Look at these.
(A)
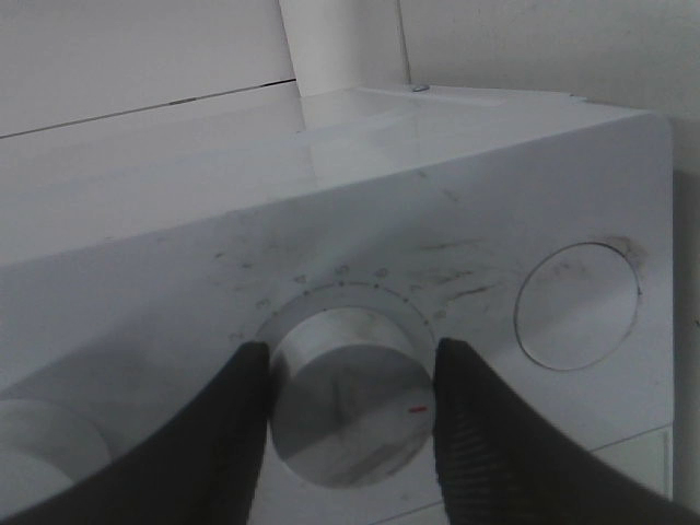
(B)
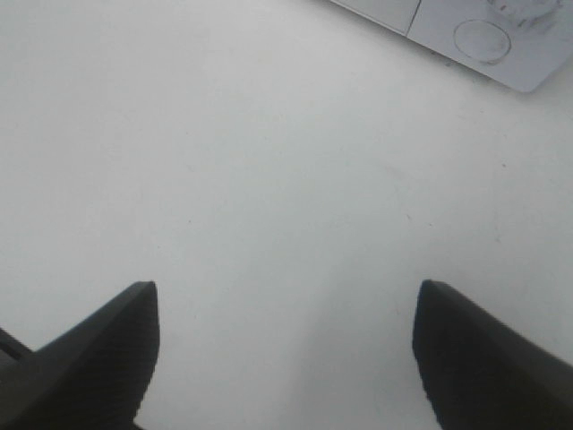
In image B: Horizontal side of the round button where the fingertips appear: left
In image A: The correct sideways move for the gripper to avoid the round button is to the left.
